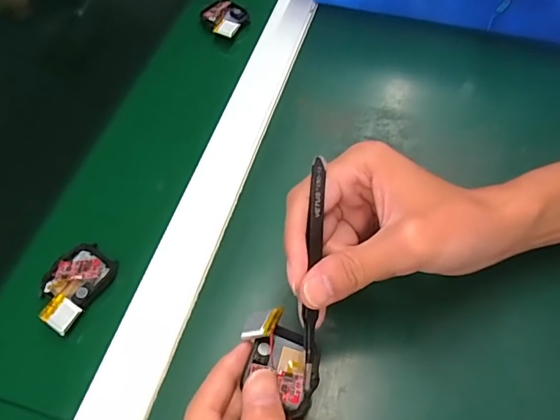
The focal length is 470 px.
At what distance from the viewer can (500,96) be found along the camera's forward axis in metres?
0.424

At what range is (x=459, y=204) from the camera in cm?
25.0

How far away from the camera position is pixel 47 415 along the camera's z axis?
28.3 centimetres

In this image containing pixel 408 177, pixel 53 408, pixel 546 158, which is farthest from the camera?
pixel 546 158

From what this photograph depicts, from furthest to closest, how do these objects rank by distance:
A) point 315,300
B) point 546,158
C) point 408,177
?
point 546,158, point 408,177, point 315,300

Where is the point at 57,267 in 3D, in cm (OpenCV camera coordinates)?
(-15.4, 4.0, 32.3)

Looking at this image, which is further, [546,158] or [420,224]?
[546,158]

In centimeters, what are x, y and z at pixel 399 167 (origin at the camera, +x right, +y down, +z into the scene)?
(6.6, -2.3, 25.8)

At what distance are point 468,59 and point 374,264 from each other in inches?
12.13

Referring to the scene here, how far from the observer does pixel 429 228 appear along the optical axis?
23.3 cm

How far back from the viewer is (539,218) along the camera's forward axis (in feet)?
0.866

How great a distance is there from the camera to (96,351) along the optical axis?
311mm

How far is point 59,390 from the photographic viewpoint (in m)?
0.294

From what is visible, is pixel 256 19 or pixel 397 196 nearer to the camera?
pixel 397 196

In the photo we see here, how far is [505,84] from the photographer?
43.4 cm

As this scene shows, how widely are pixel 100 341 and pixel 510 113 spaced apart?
0.376 meters

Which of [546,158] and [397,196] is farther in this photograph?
[546,158]

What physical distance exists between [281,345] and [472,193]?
13.7 centimetres

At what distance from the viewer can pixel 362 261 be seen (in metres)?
0.235

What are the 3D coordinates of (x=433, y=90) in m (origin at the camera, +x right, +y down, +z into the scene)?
(0.140, -0.108, 0.425)

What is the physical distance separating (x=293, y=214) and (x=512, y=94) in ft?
0.950

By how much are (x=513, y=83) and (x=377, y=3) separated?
0.149 meters

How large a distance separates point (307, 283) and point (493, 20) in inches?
12.96
